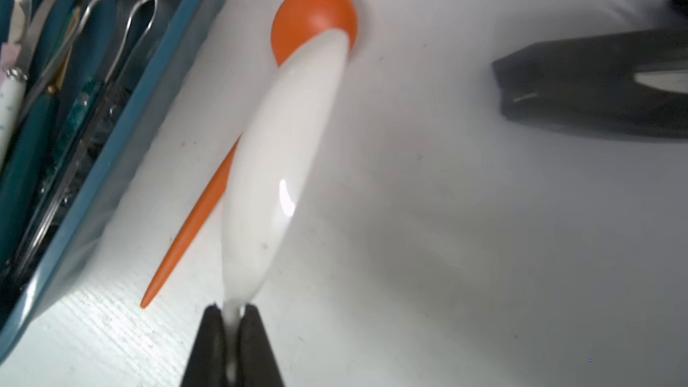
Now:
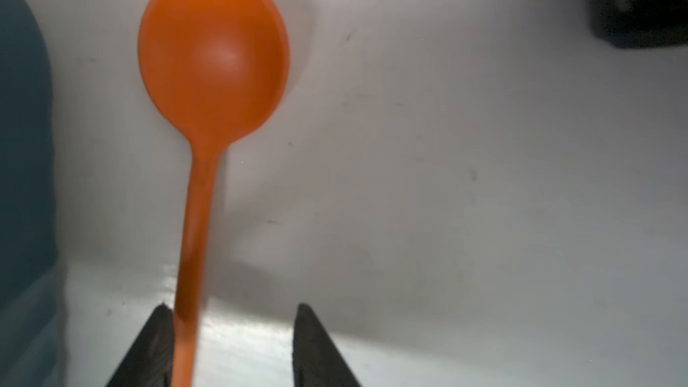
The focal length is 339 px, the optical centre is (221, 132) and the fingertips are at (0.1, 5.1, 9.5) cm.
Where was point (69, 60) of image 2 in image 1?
[234, 2]
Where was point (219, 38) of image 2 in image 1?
[321, 15]
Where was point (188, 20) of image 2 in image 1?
[312, 6]
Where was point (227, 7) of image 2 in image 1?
[331, 2]
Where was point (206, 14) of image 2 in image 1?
[321, 8]
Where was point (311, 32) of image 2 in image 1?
[363, 47]
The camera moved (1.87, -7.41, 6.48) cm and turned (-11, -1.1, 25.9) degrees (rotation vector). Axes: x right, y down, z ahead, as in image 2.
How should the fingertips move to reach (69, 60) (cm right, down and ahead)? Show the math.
Match in image 1: (234, 2)
Lens distortion: small, but non-square pixels can throw off triangulation
Estimated depth ≈ 10.1 cm
Right of the camera ≈ -4.6 cm
Down from the camera ≈ -2.0 cm
Offset = (right, down, depth) - fingertips = (-4.6, -2.0, 10.1) - (0.1, 5.1, 9.5) = (-4.7, -7.1, 0.6) cm
Would the fingertips close on that exact spot? no
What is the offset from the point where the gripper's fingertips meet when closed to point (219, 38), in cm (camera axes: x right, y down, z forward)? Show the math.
Match in image 1: (321, 15)
Lens distortion: small
With the camera's turn undone = (321, 15) rotated by (11, 1.1, -25.9) degrees = (255, -101)
Parallax in y = -101 - 38 = -139 px
Pixels from centre = -101 - 132 = -233 px
Depth = (focal length * move down - pixels from centre * move ahead) / parallax = (339 * (-7.41) - (-233) * 6.48) / (-139) = (-2511.99 - (-1509.84)) / (-139) = -1002.15 / (-139) = 7.2 cm
Right of the camera ≈ 0.0 cm
Down from the camera ≈ -1.8 cm
Offset = (right, down, depth) - fingertips = (0.0, -1.8, 7.2) - (0.1, 5.1, 9.5) = (-0.1, -6.9, -2.3) cm
Would the fingertips close on that exact spot? no
